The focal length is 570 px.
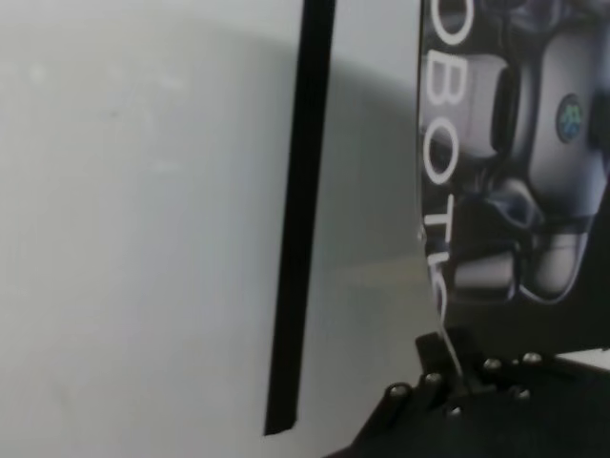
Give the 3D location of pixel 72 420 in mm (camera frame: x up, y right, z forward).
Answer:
(-59, -78, 190)

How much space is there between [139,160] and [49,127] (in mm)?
28

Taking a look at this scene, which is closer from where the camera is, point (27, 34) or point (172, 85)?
point (27, 34)

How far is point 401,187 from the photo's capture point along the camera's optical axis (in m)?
0.262

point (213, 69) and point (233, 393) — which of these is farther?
point (233, 393)

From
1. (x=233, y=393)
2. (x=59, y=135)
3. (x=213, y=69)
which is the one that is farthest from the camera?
(x=233, y=393)

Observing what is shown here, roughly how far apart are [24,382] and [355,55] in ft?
0.544

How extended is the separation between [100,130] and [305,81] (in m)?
0.079

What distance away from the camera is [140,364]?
0.200 meters

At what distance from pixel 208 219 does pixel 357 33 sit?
0.314 feet

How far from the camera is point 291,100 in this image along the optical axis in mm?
215

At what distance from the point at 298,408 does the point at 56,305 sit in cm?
11.3

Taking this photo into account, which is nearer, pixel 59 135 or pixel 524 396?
pixel 524 396

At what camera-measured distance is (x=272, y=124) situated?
0.212 m

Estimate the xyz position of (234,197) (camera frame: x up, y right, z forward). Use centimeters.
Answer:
(1.5, -2.8, 20.9)

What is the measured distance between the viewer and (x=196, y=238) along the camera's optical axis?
0.203 meters

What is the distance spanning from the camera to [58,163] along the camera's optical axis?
0.170 m

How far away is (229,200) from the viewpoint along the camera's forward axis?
0.683ft

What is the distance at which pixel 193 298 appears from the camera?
0.681ft

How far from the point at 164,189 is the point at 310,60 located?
0.074 metres

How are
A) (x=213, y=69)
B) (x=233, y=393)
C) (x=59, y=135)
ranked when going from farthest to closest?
(x=233, y=393) > (x=213, y=69) > (x=59, y=135)

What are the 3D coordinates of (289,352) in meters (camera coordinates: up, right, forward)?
(-0.047, -0.009, 0.239)

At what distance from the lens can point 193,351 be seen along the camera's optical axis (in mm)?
212
